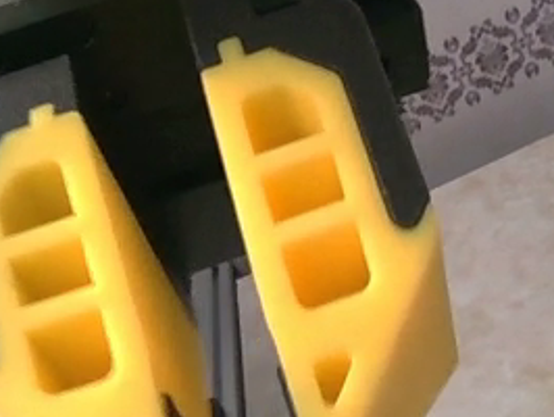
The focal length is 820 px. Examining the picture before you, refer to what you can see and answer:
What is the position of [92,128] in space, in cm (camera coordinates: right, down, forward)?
(-3.0, -1.3, 13.6)

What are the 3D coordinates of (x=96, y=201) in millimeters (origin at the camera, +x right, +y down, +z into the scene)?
(-26, -1, 117)

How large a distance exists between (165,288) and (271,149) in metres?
0.034

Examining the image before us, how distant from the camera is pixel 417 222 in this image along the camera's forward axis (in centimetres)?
10.9

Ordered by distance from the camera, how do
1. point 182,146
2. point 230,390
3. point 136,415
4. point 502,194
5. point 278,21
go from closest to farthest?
point 136,415 < point 278,21 < point 182,146 < point 230,390 < point 502,194

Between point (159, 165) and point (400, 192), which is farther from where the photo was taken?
point (159, 165)

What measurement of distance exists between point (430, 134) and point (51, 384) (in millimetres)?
689

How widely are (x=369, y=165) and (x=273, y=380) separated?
0.510m

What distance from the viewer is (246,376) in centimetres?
62.6

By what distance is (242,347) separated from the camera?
2.163ft

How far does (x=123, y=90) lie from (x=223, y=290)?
0.612 metres

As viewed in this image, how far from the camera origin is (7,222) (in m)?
0.120

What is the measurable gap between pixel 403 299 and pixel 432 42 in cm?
65.9

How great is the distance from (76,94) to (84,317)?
0.039m

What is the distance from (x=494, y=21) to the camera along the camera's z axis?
2.393ft

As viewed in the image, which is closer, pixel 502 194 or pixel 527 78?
pixel 502 194

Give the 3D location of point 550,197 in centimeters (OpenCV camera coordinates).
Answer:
(21.6, -0.9, 64.1)

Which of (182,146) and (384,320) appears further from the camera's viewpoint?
(182,146)

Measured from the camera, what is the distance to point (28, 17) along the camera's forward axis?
0.137 metres

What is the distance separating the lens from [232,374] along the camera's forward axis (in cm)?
63.3

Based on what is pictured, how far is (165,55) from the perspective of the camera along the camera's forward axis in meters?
0.142

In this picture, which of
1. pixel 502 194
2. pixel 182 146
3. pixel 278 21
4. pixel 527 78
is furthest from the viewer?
pixel 527 78

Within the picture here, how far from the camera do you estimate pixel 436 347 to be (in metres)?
0.115
